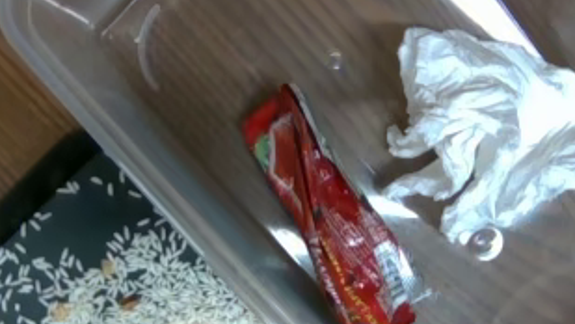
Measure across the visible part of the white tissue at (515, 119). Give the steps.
Physical span ~ 7.8 cm
Edges: (501, 225), (525, 50)
Span in the image = sqrt((525 - 501)**2 + (225 - 50)**2) = 177 px
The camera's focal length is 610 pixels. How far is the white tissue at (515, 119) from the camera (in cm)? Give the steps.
Depth = focal length * physical span / span in the image = 610 * 7.8 / 177 = 26.9 cm
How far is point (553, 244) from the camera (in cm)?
31.6
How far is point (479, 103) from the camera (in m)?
0.242
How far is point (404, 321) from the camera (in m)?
0.310
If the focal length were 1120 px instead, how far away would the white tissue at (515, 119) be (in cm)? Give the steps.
Depth = focal length * physical span / span in the image = 1120 * 7.8 / 177 = 49.4 cm
